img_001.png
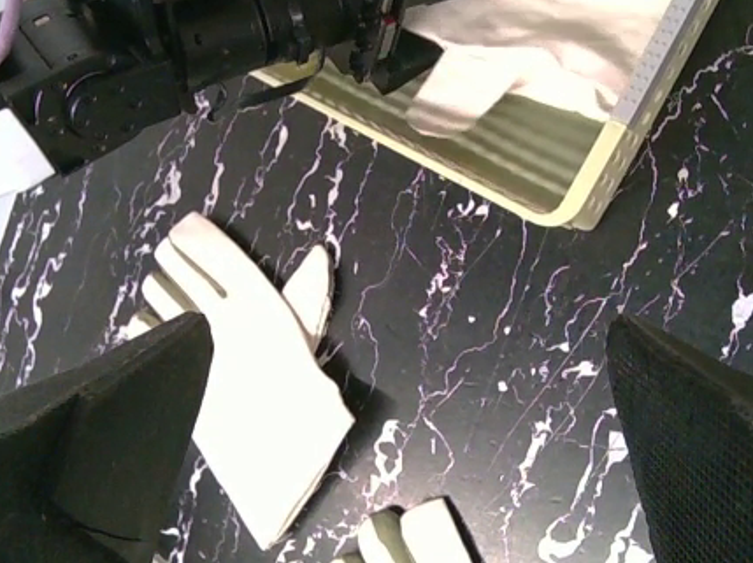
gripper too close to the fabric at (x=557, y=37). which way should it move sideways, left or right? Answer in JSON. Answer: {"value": "left"}
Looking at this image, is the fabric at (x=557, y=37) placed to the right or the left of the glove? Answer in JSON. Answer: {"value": "right"}
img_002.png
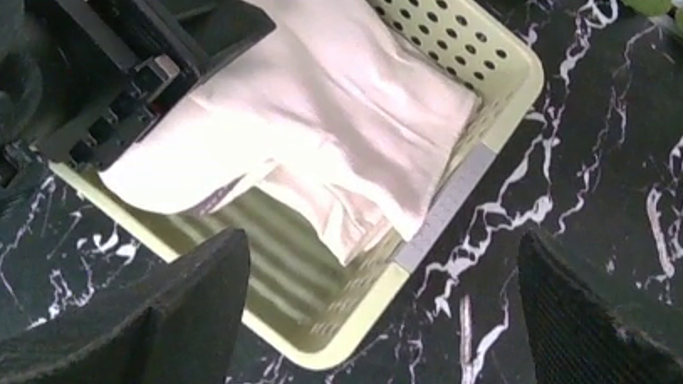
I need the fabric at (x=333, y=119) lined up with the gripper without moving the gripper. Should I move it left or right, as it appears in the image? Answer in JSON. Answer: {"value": "right"}
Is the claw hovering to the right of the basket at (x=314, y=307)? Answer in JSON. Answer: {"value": true}
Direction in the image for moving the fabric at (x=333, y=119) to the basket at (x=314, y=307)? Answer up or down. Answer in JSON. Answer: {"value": "down"}
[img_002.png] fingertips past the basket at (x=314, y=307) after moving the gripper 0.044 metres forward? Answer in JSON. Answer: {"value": false}
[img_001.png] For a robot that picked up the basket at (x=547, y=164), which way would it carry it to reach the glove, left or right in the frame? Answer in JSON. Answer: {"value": "left"}
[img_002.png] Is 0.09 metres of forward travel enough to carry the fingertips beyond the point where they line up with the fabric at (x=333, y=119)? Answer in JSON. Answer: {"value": false}
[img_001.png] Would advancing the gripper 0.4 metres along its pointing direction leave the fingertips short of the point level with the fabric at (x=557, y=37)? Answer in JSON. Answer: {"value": false}
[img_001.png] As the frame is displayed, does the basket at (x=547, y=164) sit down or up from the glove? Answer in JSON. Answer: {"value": "up"}
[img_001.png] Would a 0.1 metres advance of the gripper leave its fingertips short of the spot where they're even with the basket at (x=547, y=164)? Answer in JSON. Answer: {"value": true}
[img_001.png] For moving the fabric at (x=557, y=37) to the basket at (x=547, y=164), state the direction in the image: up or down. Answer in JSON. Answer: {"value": "down"}
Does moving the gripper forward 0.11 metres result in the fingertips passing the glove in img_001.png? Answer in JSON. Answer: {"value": false}
